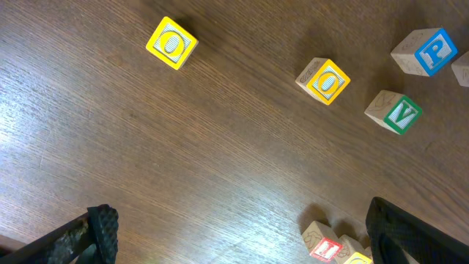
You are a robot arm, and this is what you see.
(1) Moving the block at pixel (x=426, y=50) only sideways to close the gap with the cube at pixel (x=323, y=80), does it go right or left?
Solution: left
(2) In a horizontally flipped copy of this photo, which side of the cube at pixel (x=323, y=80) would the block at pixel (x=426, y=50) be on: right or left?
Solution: left
